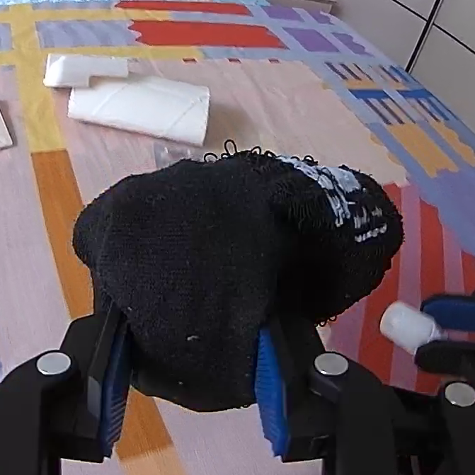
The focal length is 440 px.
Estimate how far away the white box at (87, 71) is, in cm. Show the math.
Actual size ~ 6.0 cm
Edges: (44, 71), (129, 71)
Size in the image = 129 - 44 = 85 px
Depth = focal length * actual size / size in the image = 440 * 6.0 / 85 = 31.1 cm
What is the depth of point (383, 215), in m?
0.115
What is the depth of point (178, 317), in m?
0.088
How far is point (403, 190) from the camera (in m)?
0.341
